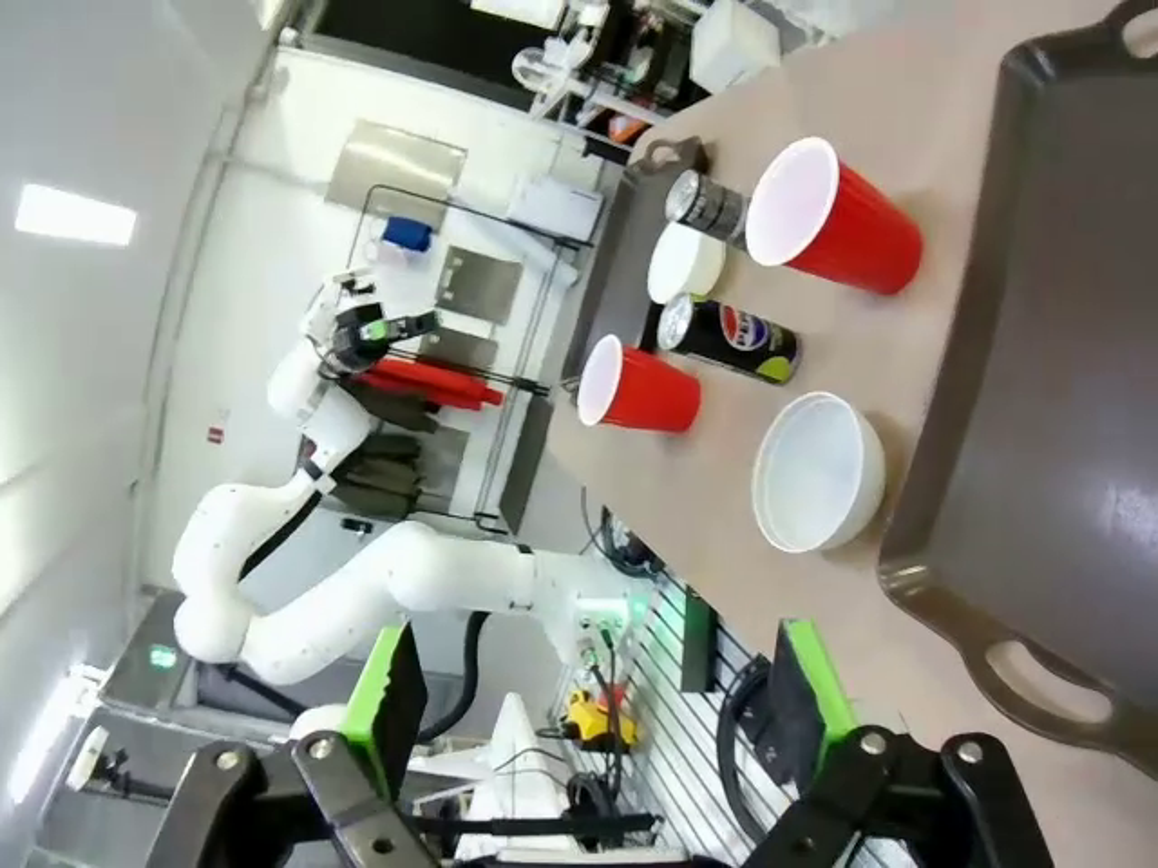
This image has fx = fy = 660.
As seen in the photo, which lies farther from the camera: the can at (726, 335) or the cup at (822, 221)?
The can

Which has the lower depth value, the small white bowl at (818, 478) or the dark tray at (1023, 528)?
The dark tray

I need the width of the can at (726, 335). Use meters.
0.046 m

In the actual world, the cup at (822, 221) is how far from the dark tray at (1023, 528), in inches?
8.8 in

